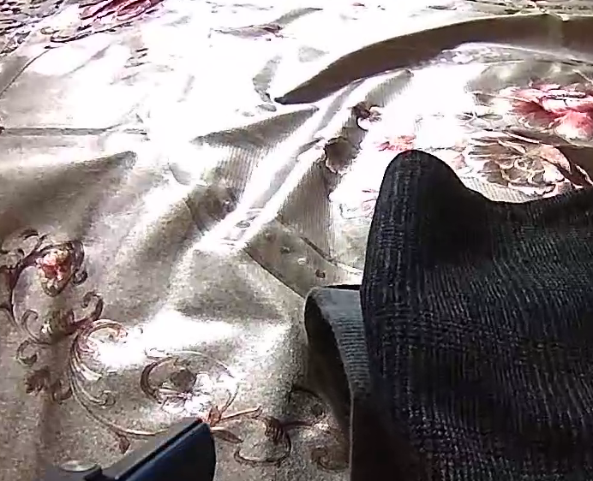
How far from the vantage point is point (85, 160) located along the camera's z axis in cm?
35.6

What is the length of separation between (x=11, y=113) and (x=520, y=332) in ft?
1.278

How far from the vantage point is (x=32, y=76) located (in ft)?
1.617

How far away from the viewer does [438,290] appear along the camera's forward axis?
8.69 inches

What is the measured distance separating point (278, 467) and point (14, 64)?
45.7 cm

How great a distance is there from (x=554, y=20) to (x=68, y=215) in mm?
537

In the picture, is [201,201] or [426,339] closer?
[426,339]

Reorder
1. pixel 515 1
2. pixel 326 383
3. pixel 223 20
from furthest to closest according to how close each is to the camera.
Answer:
pixel 515 1, pixel 223 20, pixel 326 383

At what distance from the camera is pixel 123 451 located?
216mm

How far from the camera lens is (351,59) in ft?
1.714

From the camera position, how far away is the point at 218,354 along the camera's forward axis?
256 mm

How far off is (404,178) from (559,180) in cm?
15.7

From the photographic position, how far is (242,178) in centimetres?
36.4

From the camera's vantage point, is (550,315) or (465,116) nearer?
(550,315)

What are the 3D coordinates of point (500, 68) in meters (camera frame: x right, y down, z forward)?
(0.174, -0.154, 0.523)

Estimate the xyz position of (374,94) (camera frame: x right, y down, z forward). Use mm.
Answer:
(57, -113, 479)

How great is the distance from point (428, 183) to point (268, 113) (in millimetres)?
206

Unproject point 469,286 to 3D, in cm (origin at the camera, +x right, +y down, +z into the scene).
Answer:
(6.3, 1.7, 22.7)

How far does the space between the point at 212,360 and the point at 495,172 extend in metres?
0.222

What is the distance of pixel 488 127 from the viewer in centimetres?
43.3

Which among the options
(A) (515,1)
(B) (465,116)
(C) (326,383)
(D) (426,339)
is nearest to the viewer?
(D) (426,339)

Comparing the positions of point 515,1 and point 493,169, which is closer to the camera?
point 493,169

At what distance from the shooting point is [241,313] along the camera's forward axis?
276 mm
